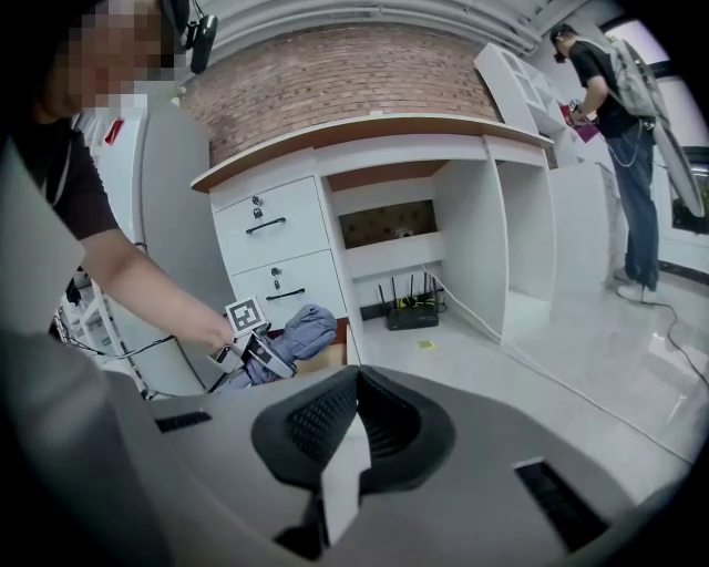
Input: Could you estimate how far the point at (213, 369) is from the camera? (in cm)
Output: 56.3
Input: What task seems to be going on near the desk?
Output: Handling bluish-grey cloth at an open drawer
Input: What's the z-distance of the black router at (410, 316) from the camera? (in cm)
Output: 82.4
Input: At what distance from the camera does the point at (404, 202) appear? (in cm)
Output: 77.8
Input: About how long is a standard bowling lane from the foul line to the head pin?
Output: It is about 60 feet, or roughly 18 metres, long.
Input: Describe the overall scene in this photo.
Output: A wide fisheye view shows a bright room with a brick-patterned wall, a white desk with a wooden top, and a shiny pale floor. One person on the left reaches down near the desk's drawers, while another with a backpack stands on the right. The dark jaws of a gripper are at the bottom of the view.
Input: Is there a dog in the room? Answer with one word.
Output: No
